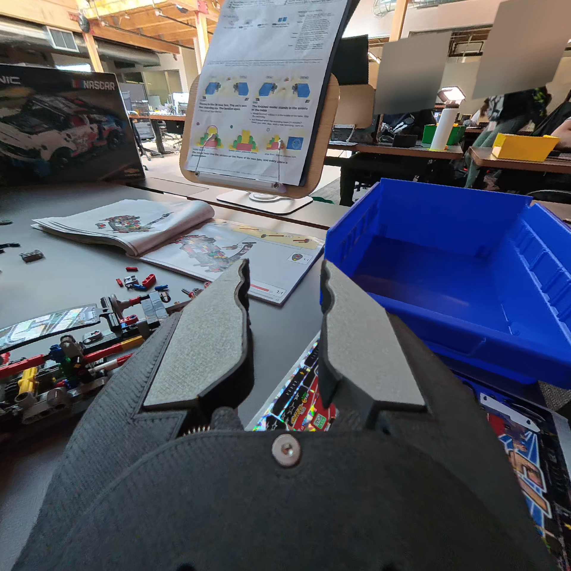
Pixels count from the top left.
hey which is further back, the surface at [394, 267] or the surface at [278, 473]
the surface at [394, 267]
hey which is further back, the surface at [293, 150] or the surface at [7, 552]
the surface at [293, 150]
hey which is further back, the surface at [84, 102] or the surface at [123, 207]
the surface at [84, 102]
